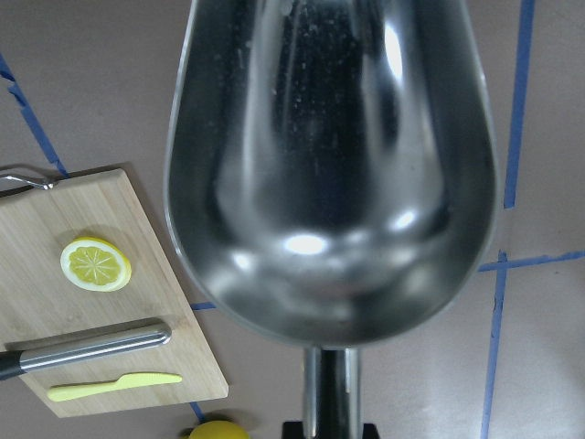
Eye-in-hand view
Operator: Tell me the distance between the camera and the spot at (494,38). In meters, please. No need to be exact. Number only.
Robot: 0.31
Operator: Which sits further from the lens, the spot at (276,298) or the spot at (135,357)?
Robot: spot at (135,357)
Operator: At what distance from the camera does the spot at (95,322) appear (meters)? No need to be exact. Number only.
Robot: 0.46
Operator: Which one is more in the foreground, the spot at (561,152) or the spot at (565,243)?
Robot: spot at (561,152)
Operator: Checking: how far is the spot at (202,316) from my camera right now (meters)? No need to be exact. Number only.
Robot: 0.48
